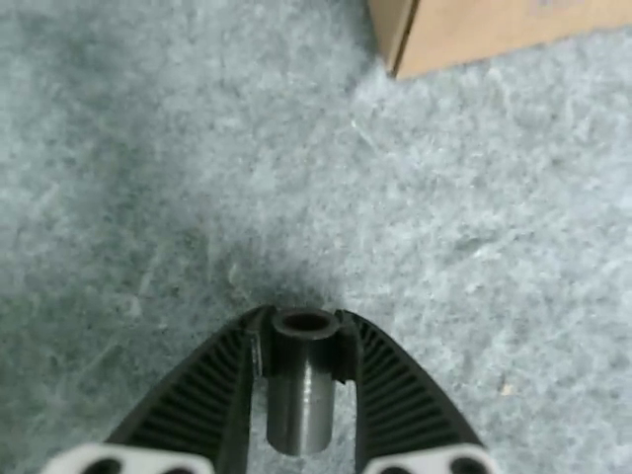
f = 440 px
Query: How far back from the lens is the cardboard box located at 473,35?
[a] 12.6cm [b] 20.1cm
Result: [a] 12.6cm
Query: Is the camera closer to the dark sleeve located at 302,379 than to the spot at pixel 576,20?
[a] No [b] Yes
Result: [b] Yes
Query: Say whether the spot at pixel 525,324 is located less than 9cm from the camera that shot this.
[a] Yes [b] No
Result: [b] No
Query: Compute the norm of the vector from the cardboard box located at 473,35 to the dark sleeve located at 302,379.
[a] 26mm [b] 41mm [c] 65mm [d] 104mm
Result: [d] 104mm
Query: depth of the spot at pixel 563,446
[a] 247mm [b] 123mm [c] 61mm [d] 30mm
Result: [b] 123mm
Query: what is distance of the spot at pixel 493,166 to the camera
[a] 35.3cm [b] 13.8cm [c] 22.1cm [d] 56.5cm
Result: [b] 13.8cm
